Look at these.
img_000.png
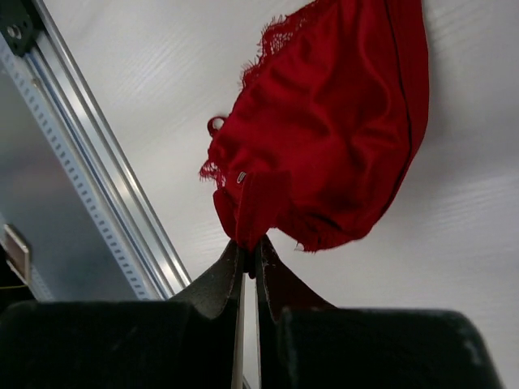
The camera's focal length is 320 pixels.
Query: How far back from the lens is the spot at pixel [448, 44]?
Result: I'd say 15.3 centimetres.
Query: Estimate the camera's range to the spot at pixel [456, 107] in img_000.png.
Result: Approximately 16.2 centimetres.
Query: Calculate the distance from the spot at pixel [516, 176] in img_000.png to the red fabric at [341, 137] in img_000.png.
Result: Roughly 9.0 centimetres.
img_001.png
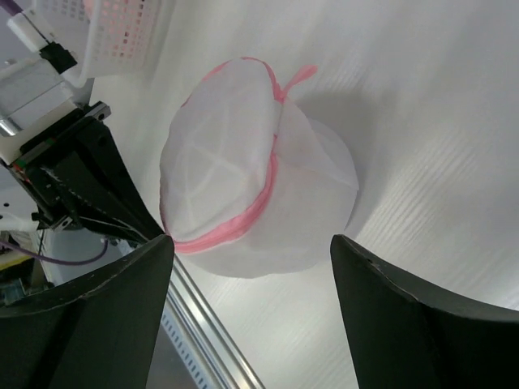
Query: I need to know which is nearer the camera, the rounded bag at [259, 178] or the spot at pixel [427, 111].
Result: The rounded bag at [259, 178] is nearer the lens.
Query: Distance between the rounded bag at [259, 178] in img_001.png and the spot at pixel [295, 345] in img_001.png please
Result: I get 26.1 centimetres.
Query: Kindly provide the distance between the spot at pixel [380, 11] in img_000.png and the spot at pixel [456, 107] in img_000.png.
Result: The distance is about 6.2 centimetres.
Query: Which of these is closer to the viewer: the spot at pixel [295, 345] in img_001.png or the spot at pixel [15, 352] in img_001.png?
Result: Going with the spot at pixel [15, 352] in img_001.png.
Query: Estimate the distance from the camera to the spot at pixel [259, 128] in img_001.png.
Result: It's roughly 18.4 centimetres from the lens.
